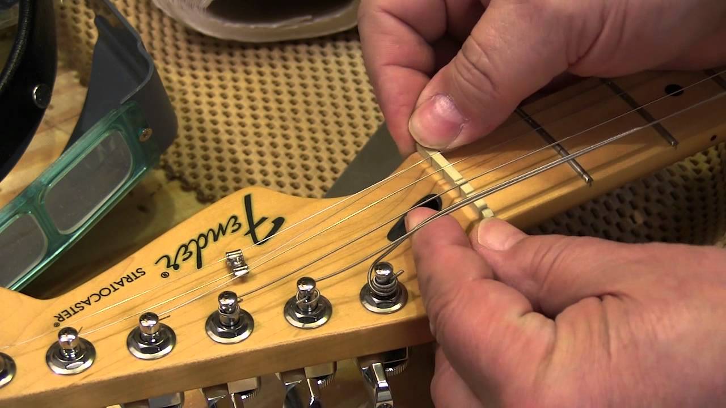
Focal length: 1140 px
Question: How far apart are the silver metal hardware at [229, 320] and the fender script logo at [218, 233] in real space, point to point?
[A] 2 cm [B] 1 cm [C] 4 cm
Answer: C

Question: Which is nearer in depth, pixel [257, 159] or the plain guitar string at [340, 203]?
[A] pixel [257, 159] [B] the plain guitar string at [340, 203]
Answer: B

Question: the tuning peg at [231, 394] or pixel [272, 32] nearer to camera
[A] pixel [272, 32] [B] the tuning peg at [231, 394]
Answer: B

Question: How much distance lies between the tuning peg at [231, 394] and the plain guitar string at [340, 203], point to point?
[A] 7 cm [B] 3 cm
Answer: A

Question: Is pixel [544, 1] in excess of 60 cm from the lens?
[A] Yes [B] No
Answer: B

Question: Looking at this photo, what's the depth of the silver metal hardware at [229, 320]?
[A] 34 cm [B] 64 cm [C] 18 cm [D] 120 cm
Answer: A

